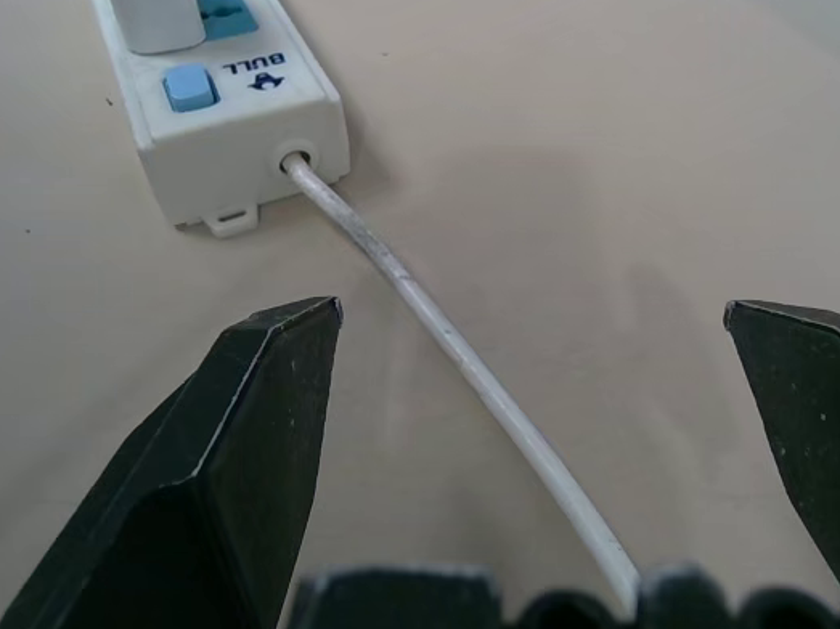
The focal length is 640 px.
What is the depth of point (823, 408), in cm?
7.8
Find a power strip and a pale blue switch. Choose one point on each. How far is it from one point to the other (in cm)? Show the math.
Power strip: at (224, 106), depth ≈ 17.6 cm
Pale blue switch: at (191, 90), depth ≈ 17.4 cm
Difference in the image plane ≈ 0.9 cm
Depth difference = 17.6 − 17.4 = 0.2 cm
Distance = √(difference in the image plane² + depth difference²) = √(0.9² + 0.2²) = 0.9 cm
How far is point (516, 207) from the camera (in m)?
0.21
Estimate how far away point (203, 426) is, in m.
0.06
